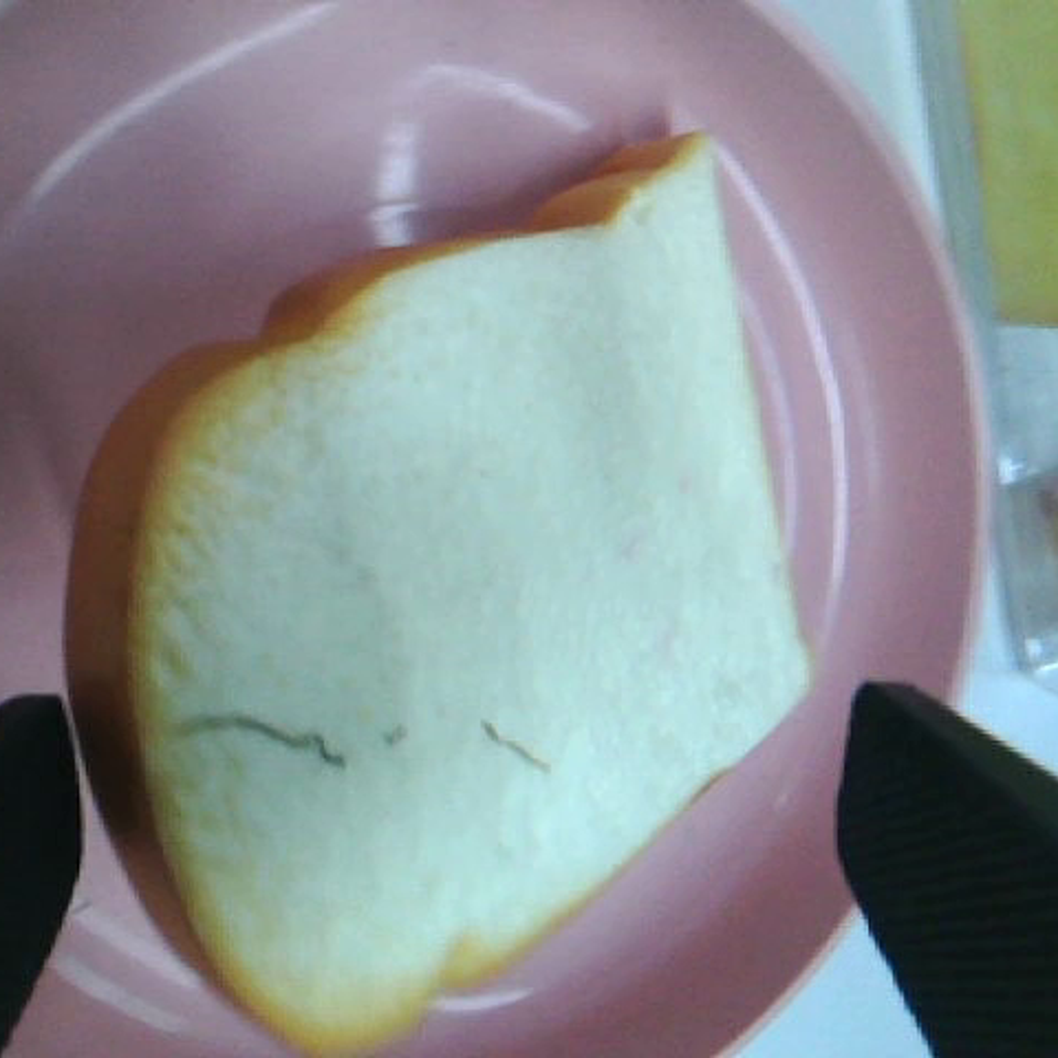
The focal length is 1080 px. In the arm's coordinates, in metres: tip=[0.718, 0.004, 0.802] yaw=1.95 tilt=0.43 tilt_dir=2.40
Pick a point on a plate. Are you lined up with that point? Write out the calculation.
Plate: at (82, 192)
Going straight down, the gripper lands at: (303, 606)
Gap right in the picture ~ -0.032 m
Gap up in the picture ~ 0.063 m
Picture right, in the arm's axes = (cos(yaw), sin(yaw)) = (cos(1.95), sin(1.95)) = (-0.370, 0.929)
Picture up, in the arm's axes = (-sin(yaw), cos(yaw)) = (-0.929, -0.370)
Move = gap right * picture right + gap up * picture up = -0.032 * (-0.370, 0.929) + 0.063 * (-0.929, -0.370) = (-0.047, -0.053) m
Goal = tip + move = (0.718, 0.004) + (-0.047, -0.053) = (0.671, -0.049) m
Length of the move = sqrt((-0.047)**2 + (-0.053)**2) = 0.071 m
Lined up (within 0.02 m)? 0.071 >= 0.02, so no
